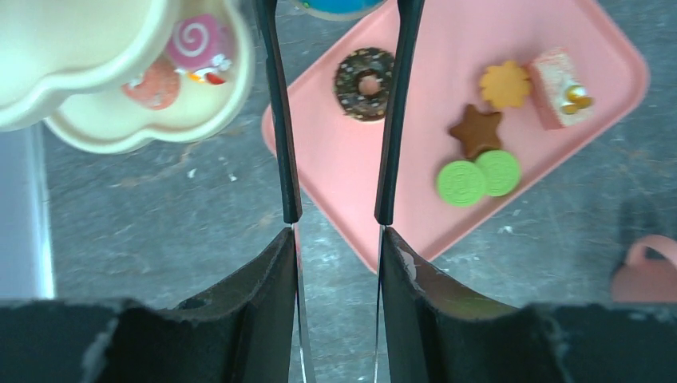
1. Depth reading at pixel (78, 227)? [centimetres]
The camera sees pixel (78, 227) at a depth of 39.9 cm.
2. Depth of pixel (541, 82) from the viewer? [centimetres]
The distance from the camera to pixel (541, 82) is 28.9 cm.
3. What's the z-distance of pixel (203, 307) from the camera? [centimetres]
From the lens, pixel (203, 307) is about 7.1 cm away.
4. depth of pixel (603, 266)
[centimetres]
The estimated depth of pixel (603, 266) from the camera is 32.9 cm.
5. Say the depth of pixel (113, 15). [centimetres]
Pixel (113, 15) appears at a camera distance of 22.6 cm.
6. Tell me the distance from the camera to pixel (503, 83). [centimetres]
The distance between the camera and pixel (503, 83) comes out to 30.8 cm.
